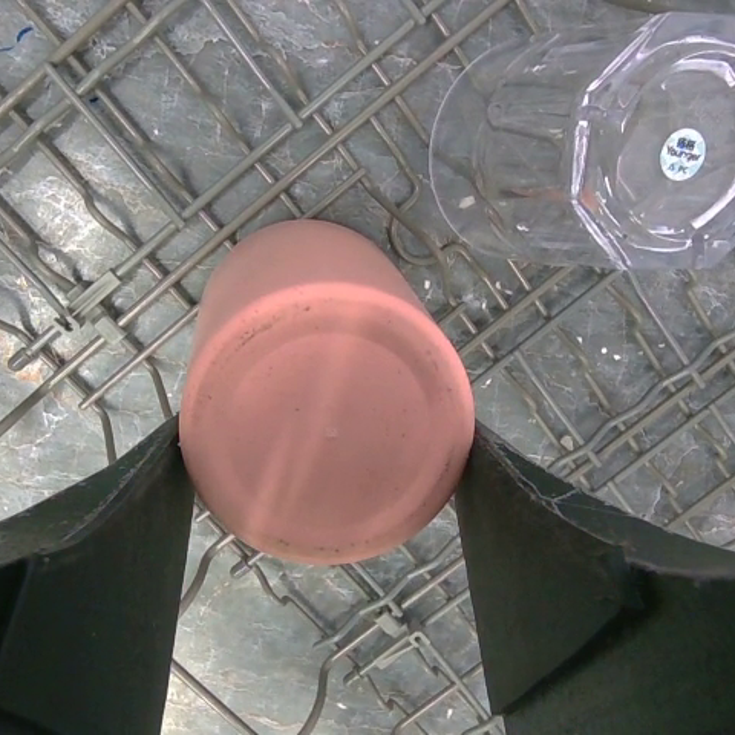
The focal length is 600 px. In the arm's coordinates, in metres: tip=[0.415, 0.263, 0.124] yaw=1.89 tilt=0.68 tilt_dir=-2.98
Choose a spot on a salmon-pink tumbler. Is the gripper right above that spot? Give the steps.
Salmon-pink tumbler: pixel (326, 391)
Going straight down, the gripper lands at: (326, 437)
Error right in the picture ≈ -0.003 m
Error up in the picture ≈ 0.020 m
Picture right, in the arm's axes = (cos(yaw), sin(yaw)) = (cos(1.89), sin(1.89)) = (-0.314, 0.949)
Picture up, in the arm's axes = (-sin(yaw), cos(yaw)) = (-0.949, -0.314)
Move = error right * picture right + error up * picture up = -0.003 * (-0.314, 0.949) + 0.020 * (-0.949, -0.314) = (-0.018, -0.009) m
Target = tip + move = (0.415, 0.263) + (-0.018, -0.009) = (0.397, 0.254) m
Length of the move = sqrt((-0.018)^2 + (-0.009)^2) = 0.02012 m
Lined up (within 0.02 m)? 0.02012 >= 0.02, so no
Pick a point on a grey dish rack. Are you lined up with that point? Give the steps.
Grey dish rack: pixel (28, 184)
Going straight down, the gripper lands at: (326, 437)
Error right in the picture ≈ -0.101 m
Error up in the picture ≈ 0.069 m
Picture right, in the arm's axes = (cos(yaw), sin(yaw)) = (cos(1.89), sin(1.89)) = (-0.314, 0.949)
Picture up, in the arm's axes = (-sin(yaw), cos(yaw)) = (-0.949, -0.314)
Move = error right * picture right + error up * picture up = -0.101 * (-0.314, 0.949) + 0.069 * (-0.949, -0.314) = (-0.034, -0.118) m
Target = tip + move = (0.415, 0.263) + (-0.034, -0.118) = (0.381, 0.145) m
Length of the move = sqrt((-0.034)^2 + (-0.118)^2) = 0.123 m
Lined up (within 0.02 m)? 0.123 >= 0.02, so no
